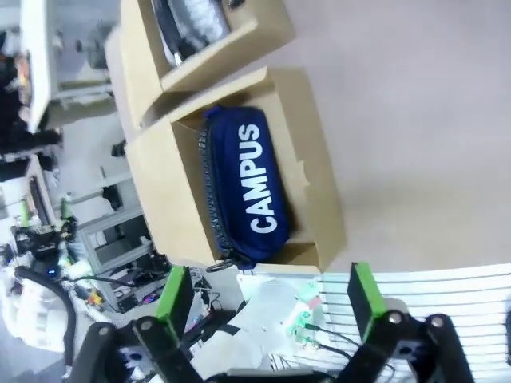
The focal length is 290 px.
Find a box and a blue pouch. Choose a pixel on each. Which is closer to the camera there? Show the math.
Box: at (164, 157), depth ≈ 43.4 cm
Blue pouch: at (242, 179), depth ≈ 38.2 cm
Compare the depths: 38.2 < 43.4
Closer: blue pouch
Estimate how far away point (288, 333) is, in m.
0.579
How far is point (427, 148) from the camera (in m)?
0.284
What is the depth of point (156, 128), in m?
0.423
